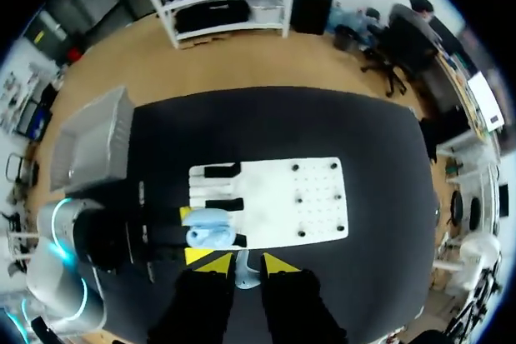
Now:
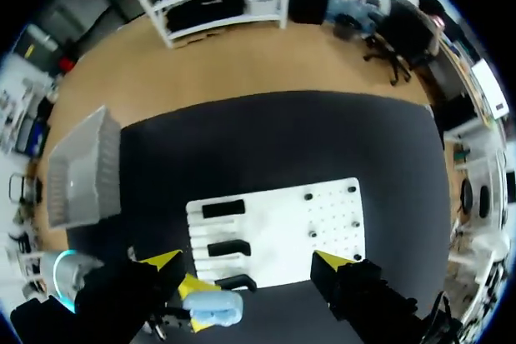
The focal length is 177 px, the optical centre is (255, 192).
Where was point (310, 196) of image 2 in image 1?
[296, 167]
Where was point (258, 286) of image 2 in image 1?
[248, 245]
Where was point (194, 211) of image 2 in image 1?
[196, 175]
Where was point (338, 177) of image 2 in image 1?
[323, 156]
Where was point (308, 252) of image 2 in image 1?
[295, 218]
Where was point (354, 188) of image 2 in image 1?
[336, 165]
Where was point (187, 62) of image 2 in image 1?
[193, 60]
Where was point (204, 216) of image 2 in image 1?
[205, 177]
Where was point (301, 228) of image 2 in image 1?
[288, 195]
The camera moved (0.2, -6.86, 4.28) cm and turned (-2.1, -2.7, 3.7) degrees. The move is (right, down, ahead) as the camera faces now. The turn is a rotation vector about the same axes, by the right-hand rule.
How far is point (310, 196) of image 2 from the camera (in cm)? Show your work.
In image 1: (296, 167)
Lens distortion: small
Corrected for the turn = (296, 167) rotated by (2.1, 2.7, -3.7) degrees = (303, 157)
Disparity in y = 157 - 196 = -39 px
Pixels from centre = 157 - 192 = -35 px
Depth = (focal length × move down - pixels from centre × move ahead) / disparity = (177 × (-6.86) - (-35) × 4.28) / (-39) = (-1214.22 - (-149.8)) / (-39) = -1064.42 / (-39) = 27.3 cm
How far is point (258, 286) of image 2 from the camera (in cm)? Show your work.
In image 1: (248, 245)
Lens distortion: too large to triangulate
Depth by eye ≈ 26.4 cm
